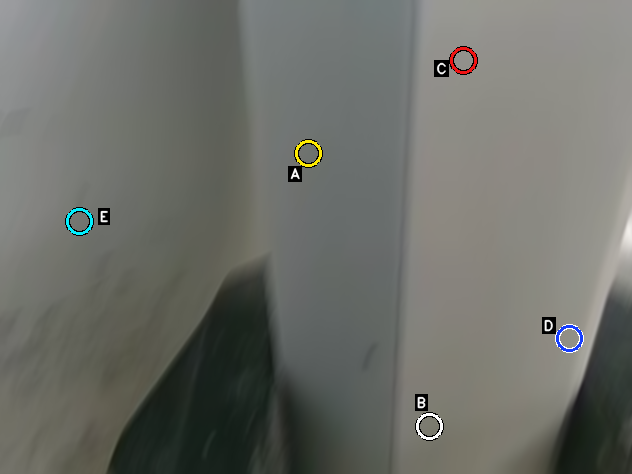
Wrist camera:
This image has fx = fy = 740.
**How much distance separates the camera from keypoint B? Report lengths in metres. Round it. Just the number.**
0.06

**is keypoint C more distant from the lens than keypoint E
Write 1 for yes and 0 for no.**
0

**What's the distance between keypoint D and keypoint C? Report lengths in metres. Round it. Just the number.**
0.03

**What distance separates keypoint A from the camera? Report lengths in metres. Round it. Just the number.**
0.05

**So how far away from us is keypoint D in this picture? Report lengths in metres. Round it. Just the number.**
0.06

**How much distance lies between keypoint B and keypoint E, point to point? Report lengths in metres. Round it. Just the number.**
0.06

